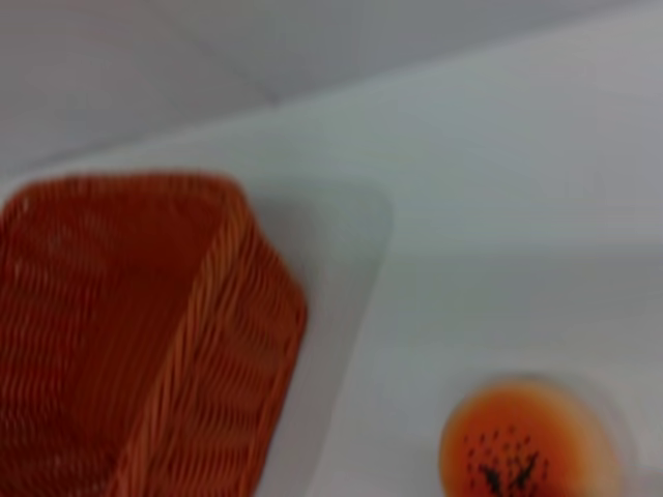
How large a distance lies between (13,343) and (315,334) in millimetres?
242

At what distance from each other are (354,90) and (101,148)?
0.320 metres

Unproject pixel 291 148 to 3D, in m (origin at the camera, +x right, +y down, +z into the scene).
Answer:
(-0.038, -0.082, 0.505)

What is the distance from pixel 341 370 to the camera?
1.279 feet

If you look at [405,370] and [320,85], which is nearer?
[405,370]

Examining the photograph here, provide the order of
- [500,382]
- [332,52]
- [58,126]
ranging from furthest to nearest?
1. [58,126]
2. [332,52]
3. [500,382]

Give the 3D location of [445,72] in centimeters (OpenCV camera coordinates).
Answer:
(7.5, -12.3, 43.7)

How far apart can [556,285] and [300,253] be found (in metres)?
0.185

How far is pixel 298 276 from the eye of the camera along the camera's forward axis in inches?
17.30

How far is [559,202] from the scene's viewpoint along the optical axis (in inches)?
13.71

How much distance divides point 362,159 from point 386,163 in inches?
0.93

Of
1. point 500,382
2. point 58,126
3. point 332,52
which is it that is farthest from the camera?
point 58,126

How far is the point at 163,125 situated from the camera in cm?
59.4

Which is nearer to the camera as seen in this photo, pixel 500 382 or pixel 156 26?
pixel 500 382

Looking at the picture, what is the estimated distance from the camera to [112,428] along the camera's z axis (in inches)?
18.48

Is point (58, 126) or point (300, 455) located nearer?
point (300, 455)

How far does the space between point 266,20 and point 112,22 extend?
0.386 feet

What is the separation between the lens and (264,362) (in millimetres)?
376

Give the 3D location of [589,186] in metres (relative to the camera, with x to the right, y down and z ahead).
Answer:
(0.136, -0.034, 0.342)

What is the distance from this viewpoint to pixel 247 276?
13.85 inches

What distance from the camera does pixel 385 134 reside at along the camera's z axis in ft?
1.472

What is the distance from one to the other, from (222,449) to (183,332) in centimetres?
7.5

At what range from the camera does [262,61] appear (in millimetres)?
481
